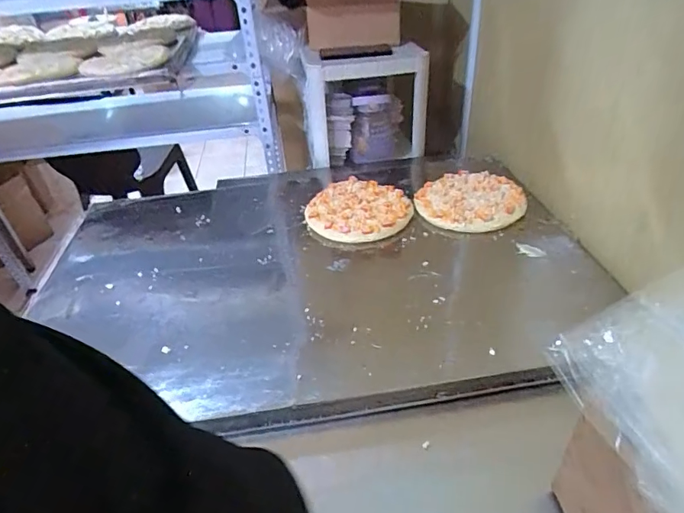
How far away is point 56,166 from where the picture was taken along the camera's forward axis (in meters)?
1.80

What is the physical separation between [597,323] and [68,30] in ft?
5.32

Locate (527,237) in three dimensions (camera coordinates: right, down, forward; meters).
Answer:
(0.325, -0.034, 0.809)

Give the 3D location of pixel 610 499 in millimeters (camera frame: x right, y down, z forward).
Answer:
(217, 196, 372)

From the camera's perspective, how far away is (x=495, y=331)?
0.64 metres

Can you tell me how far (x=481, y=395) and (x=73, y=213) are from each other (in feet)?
8.18

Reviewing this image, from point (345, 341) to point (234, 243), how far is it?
0.35 metres

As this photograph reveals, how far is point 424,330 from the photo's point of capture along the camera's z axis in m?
0.65

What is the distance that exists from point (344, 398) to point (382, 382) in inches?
2.01

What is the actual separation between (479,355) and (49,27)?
1.57m

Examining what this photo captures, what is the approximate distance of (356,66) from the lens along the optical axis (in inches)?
39.38

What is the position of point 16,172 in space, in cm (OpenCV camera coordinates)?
(-160.1, -41.5, 226.4)

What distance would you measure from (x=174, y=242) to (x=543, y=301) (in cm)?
66.3

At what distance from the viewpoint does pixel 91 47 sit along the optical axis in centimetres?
119.4

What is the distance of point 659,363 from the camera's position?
0.34 meters

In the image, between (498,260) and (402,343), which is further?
(498,260)

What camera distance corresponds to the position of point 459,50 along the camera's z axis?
1.20 m

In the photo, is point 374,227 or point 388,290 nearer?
point 388,290

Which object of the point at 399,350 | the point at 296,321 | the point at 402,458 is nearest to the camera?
the point at 402,458

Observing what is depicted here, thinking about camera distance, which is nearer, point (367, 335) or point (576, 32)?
point (367, 335)

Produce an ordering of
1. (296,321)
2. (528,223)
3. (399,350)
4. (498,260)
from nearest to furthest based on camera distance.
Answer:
(399,350), (296,321), (498,260), (528,223)

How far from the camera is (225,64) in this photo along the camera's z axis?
117.1 centimetres

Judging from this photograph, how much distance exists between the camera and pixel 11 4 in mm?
1425
